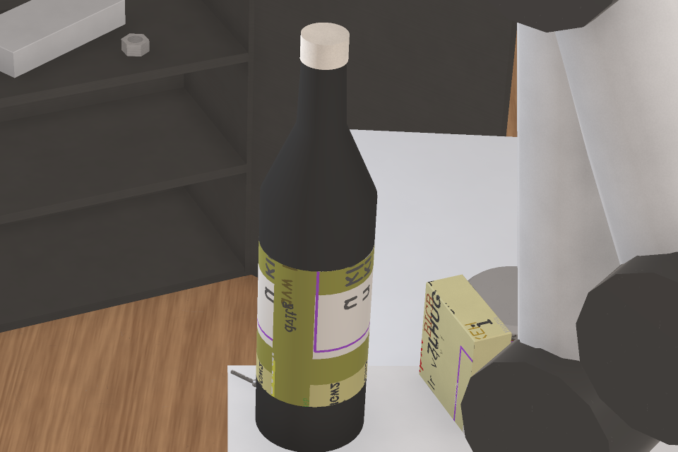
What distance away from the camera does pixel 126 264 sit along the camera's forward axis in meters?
2.775

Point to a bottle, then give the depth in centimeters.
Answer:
(316, 264), 123.8 centimeters

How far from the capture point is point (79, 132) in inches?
107.80

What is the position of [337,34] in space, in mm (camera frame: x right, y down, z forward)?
(-1, -118, 1191)

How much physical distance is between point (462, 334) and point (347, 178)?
160 mm

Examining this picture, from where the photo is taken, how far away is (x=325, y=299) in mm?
1254

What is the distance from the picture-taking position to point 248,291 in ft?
9.038

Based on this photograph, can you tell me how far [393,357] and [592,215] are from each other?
1.394 ft

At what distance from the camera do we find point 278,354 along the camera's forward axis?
1287 mm

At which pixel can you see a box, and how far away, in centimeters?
(457, 340), 132.6 centimeters

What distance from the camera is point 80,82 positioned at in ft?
8.208

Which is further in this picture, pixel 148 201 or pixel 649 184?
pixel 148 201

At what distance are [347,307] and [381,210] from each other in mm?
329

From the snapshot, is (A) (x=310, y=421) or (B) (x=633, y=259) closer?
(B) (x=633, y=259)

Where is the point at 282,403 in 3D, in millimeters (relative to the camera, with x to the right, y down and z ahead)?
(-38, 120, 1306)

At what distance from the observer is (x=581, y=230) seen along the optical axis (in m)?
1.024

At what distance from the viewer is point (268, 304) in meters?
1.274

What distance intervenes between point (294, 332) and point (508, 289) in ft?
0.743

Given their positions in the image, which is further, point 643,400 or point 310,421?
point 310,421
